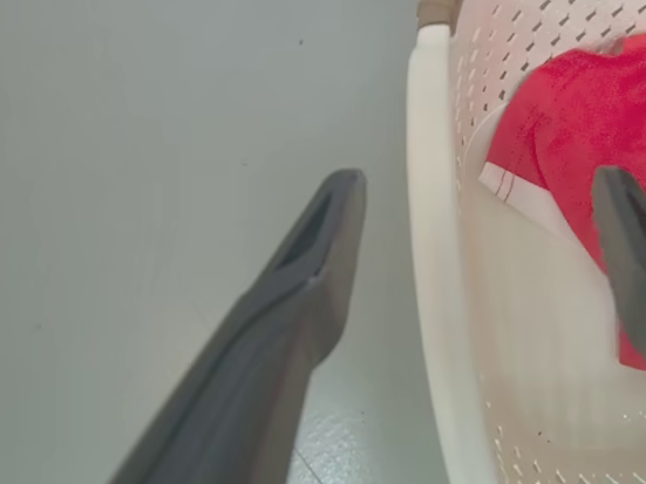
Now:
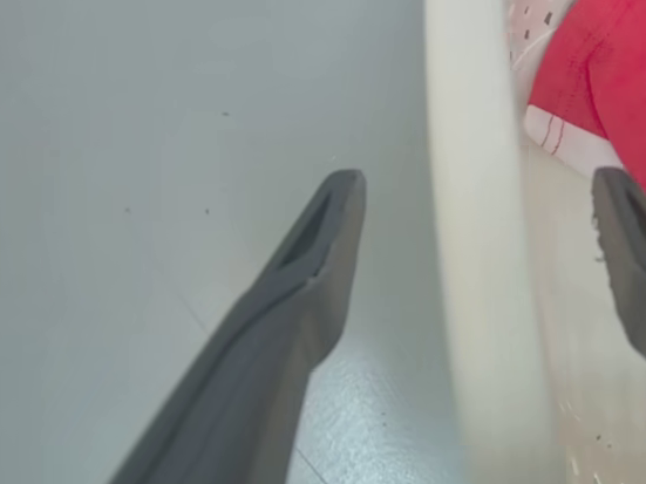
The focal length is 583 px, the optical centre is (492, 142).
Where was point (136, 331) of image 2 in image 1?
[160, 341]
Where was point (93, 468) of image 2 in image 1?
[116, 458]
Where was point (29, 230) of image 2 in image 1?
[76, 257]
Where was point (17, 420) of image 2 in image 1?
[53, 416]
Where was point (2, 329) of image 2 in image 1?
[47, 339]
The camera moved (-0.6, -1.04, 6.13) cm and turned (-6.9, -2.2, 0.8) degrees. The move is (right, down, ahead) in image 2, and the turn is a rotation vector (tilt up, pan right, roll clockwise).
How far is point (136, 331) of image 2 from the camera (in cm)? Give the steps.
Same point in image 1: (160, 341)
Lens distortion: small
With the camera's turn undone = (160, 341) rotated by (6.9, 2.2, -0.8) degrees = (201, 266)
Disparity in x = 201 − 136 = 65 px
Pixels from centre = 201 − 492 = -291 px
Depth = (focal length × move right − pixels from centre × move ahead) ÷ disparity = (583 × (-0.6) − (-291) × 6.13) ÷ 65 = (-349.8 − (-1783.83)) ÷ 65 = 1434.03 ÷ 65 = 22.1 cm
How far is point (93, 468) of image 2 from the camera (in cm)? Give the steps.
Same point in image 1: (116, 458)
Lens distortion: too large to triangulate
Depth ≈ 20.8 cm
